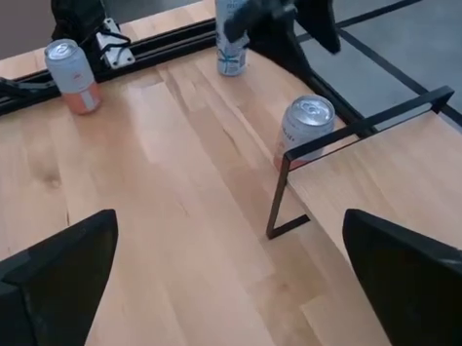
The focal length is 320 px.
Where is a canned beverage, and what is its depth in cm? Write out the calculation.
Position in the image: (64, 57)
Edges: (56, 84), (90, 67)
Size in the image = √((90 - 56)² + (84 - 67)²) = 38 px
Real size ≈ 6.4 cm
Distance = focal length × real size / size in the image = 320 × 6.4 / 38 = 53.9 cm
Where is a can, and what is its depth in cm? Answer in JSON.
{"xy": [232, 52], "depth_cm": 58.8}
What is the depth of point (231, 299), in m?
0.39
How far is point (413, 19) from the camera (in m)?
2.13
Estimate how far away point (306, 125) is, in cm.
39.3
